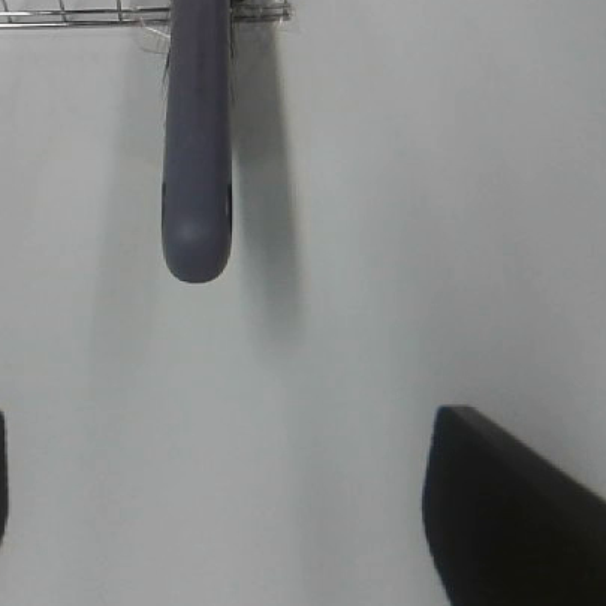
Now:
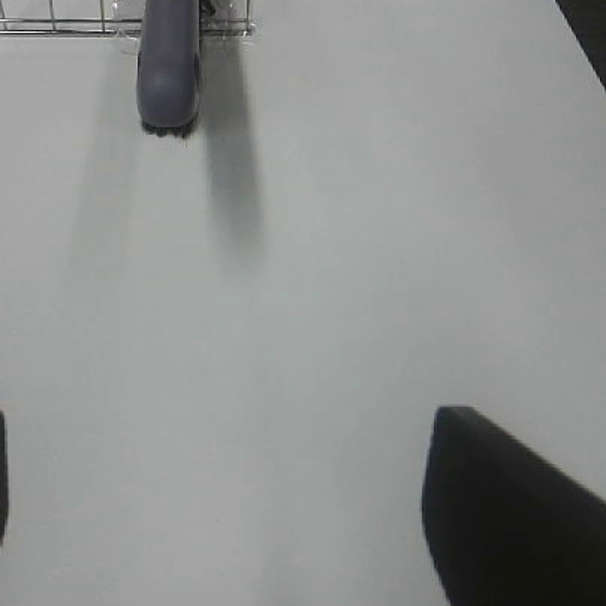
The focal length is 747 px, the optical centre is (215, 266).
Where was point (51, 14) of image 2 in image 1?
[60, 1]
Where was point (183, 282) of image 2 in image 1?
[216, 364]
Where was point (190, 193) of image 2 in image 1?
hidden
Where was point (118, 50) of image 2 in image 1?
[139, 46]
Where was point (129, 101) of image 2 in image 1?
[152, 119]
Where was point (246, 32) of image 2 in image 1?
[283, 17]
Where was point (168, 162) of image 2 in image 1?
hidden
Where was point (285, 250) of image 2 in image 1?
[325, 321]
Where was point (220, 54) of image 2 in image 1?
[253, 50]
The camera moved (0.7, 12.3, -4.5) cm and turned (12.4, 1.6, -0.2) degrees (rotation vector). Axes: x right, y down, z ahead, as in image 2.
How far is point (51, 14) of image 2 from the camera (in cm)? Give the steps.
In image 1: (60, 1)
Lens distortion: small
Without the rotation = (60, 1) rotated by (-12.4, -1.6, 0.2) degrees = (47, 171)
Disparity in y = 171 - 14 = 157 px
Pixels from centre = 171 - 266 = -95 px
Depth = (focal length * move down - pixels from centre * move ahead) / disparity = (747 * 12.3 - (-95) * (-4.5)) / 157 = (9188.1 - 427.5) / 157 = 8760.6 / 157 = 55.8 cm
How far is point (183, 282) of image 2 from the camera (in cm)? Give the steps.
In image 1: (216, 364)
Lens distortion: small
Without the rotation = (216, 364) rotated by (-12.4, -1.6, 0.2) degrees = (194, 536)
Disparity in y = 536 - 282 = 254 px
Pixels from centre = 536 - 266 = 270 px
Depth = (focal length * move down - pixels from centre * move ahead) / disparity = (747 * 12.3 - 270 * (-4.5)) / 254 = (9188.1 - (-1215)) / 254 = 10403.1 / 254 = 41.0 cm
